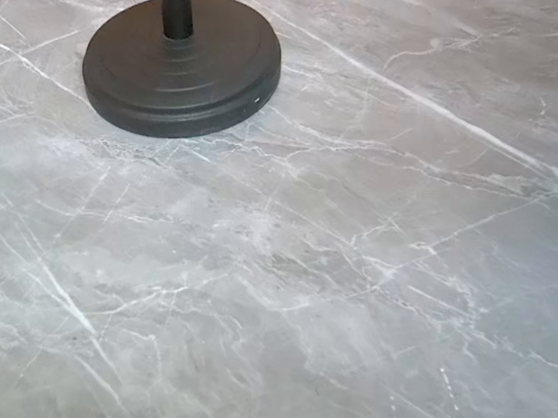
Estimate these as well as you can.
[request] Estimate the distance between the camera and point (x=406, y=370). In meters, please.
[reply] 0.185
[request] the depth at point (x=96, y=227)? In meters, please.
[reply] 0.212
[request] I want to know how far point (x=336, y=222) is from point (x=522, y=196). In meters, please.
[reply] 0.080
